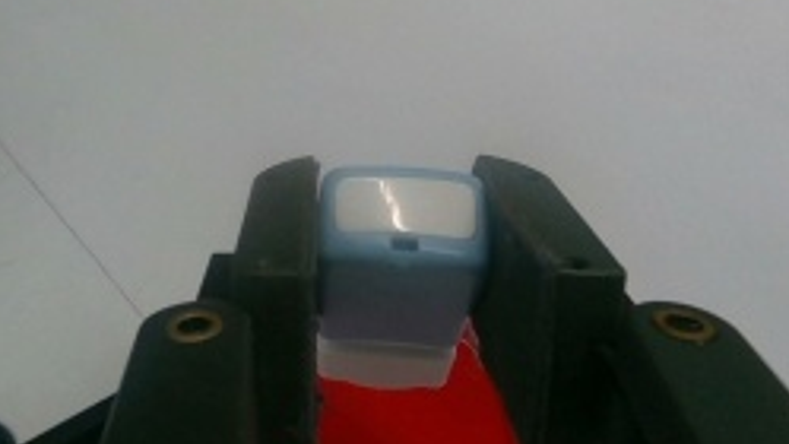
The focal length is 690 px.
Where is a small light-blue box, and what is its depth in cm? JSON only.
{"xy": [404, 214], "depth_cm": 9.0}
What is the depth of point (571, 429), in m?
0.076
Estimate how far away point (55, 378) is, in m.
0.188
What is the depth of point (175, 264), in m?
0.212
